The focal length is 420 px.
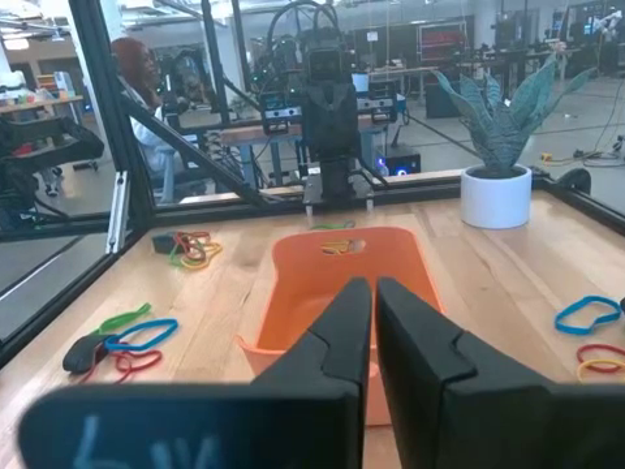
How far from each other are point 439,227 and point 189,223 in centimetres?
44.4

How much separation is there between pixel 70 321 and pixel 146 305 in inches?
3.42

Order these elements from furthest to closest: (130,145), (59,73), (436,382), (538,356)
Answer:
(59,73)
(130,145)
(538,356)
(436,382)

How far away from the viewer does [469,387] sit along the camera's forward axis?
0.06 metres

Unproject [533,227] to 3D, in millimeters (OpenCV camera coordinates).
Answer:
(316, -10, 591)

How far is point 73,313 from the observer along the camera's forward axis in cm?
51.4

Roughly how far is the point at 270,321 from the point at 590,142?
13.369 feet

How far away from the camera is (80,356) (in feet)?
1.32

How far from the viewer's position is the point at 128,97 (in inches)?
27.72

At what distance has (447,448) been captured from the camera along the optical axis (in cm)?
6.1

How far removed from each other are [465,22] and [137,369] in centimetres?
396.3

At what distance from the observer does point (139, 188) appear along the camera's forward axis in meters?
0.76

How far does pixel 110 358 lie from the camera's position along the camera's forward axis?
41.6 centimetres

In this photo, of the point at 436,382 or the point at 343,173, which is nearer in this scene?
the point at 436,382

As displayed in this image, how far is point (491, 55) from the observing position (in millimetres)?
3617

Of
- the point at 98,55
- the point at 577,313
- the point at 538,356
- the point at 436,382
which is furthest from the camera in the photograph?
the point at 98,55

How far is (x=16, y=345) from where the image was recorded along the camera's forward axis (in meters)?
0.46

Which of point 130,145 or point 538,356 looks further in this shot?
point 130,145

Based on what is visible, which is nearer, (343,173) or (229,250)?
(229,250)

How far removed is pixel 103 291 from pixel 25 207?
35.3cm

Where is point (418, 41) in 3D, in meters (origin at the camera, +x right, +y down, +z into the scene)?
(0.906, -1.645, 3.547)

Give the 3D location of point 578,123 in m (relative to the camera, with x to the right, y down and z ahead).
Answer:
(2.458, -1.027, 3.769)

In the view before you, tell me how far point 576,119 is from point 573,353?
4.31 metres
